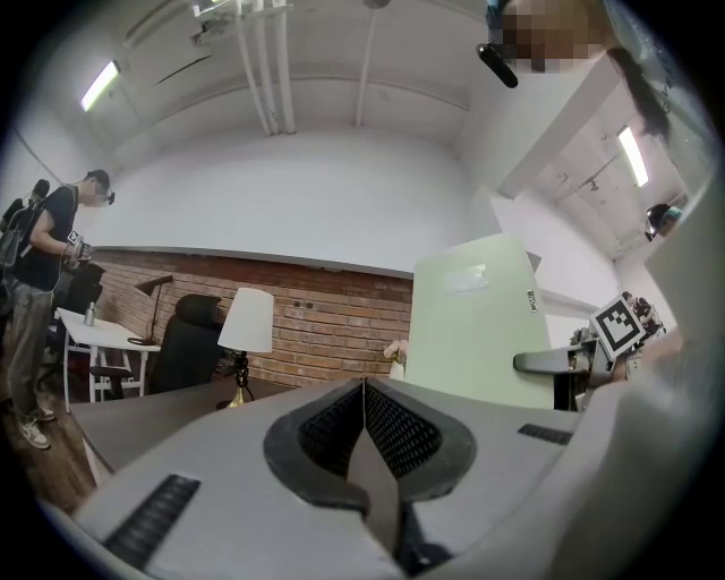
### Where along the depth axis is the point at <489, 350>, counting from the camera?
22.5 cm

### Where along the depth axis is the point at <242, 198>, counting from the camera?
94.6 cm

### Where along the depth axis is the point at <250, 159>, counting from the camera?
107.4 cm

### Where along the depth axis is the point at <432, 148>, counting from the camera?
138.4 cm

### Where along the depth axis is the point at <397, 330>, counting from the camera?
94.9 cm

